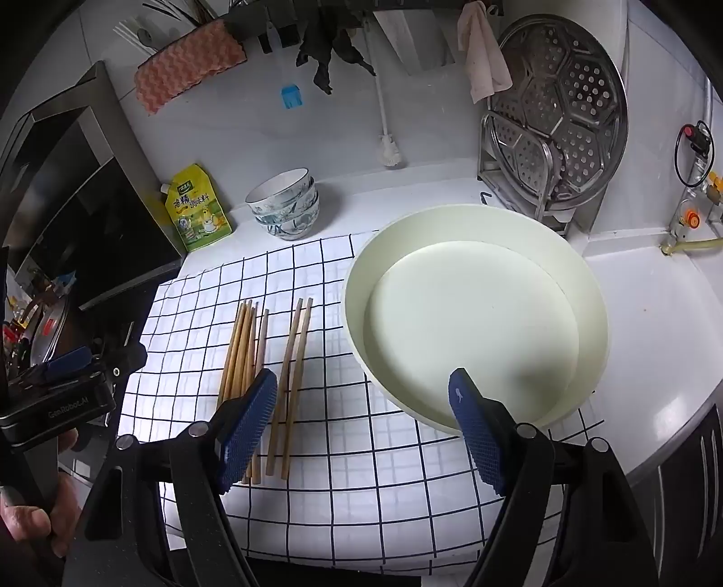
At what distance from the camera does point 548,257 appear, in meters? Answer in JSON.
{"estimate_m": 0.302}
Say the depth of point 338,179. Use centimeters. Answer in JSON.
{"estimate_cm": 50.7}
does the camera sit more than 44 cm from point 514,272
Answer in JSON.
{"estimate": false}
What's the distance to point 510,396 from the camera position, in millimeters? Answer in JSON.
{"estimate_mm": 237}
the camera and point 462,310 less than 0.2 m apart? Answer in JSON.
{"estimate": false}
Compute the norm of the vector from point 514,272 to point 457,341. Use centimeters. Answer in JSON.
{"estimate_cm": 13.3}
